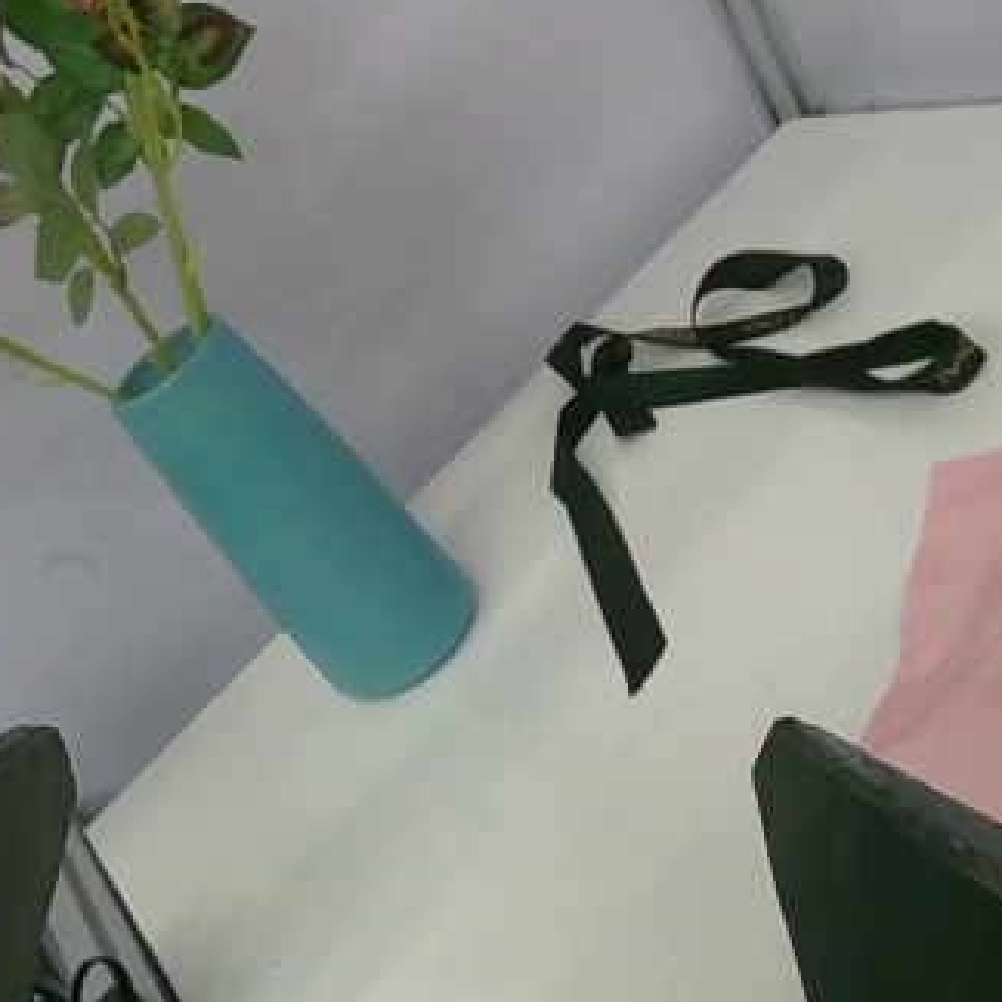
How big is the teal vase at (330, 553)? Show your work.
Physical size ≈ 20.9 cm
Opposite edges: (169, 374), (434, 668)
Size in the image = √((434 - 169)² + (668 - 374)²) = 396 px
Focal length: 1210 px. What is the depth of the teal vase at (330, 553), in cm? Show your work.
Depth = focal length · physical size / size in the image = 1210 · 20.9 / 396 = 63.9 cm
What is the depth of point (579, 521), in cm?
67.9
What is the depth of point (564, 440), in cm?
73.4
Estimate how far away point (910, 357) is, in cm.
60.2
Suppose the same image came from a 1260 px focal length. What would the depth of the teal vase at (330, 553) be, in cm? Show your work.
Depth = focal length · physical size / size in the image = 1260 · 20.9 / 396 = 66.5 cm
